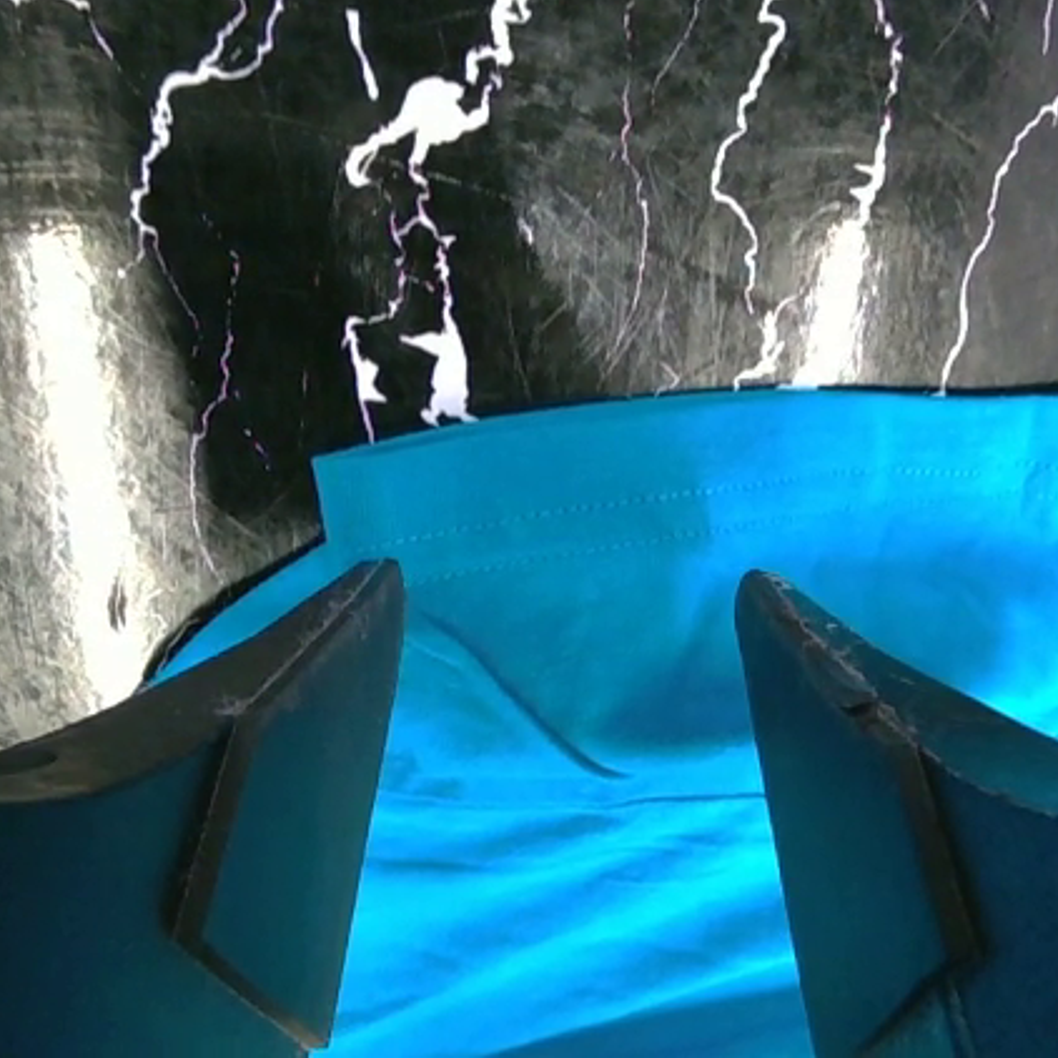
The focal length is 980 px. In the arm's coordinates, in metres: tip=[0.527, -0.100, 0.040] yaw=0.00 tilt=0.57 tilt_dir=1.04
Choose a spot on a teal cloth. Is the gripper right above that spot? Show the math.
Teal cloth: at (570, 881)
Spot straight below the gripper: (534, 534)
Offset right in the picture ≈ 0.007 m
Offset up in the picture ≈ -0.080 m
Picture right, in the arm's axes = (cos(yaw), sin(yaw)) = (cos(0.00), sin(0.00)) = (1.000, 0.000)
Picture up, in the arm's axes = (-sin(yaw), cos(yaw)) = (0.000, 1.000)
Move = offset right × picture right + offset up × picture up = 0.007 × (1.000, 0.000) + (-0.080) × (0.000, 1.000) = (0.007, -0.080) m
Goal = tip + move = (0.527, -0.100) + (0.007, -0.080) = (0.534, -0.180) m
Distance to move = √(0.007² + (-0.080)²) = 0.080 m
Lined up (within 0.02 m)? 0.080 ≥ 0.02, so no
